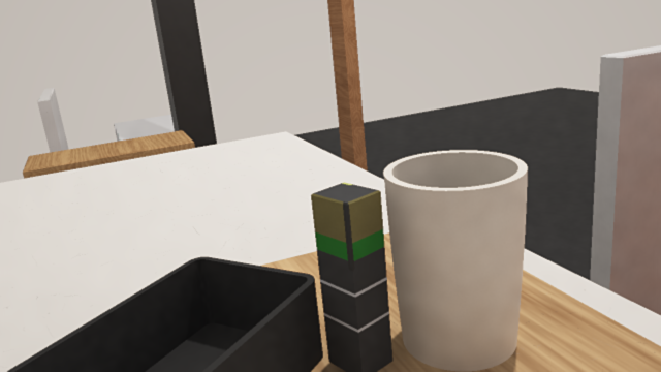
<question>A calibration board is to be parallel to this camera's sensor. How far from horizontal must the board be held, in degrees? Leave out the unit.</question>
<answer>72</answer>
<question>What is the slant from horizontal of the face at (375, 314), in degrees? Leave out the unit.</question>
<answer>90</answer>
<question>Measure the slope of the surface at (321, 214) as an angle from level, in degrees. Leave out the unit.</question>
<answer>90</answer>
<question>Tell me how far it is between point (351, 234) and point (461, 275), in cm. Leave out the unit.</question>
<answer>6</answer>
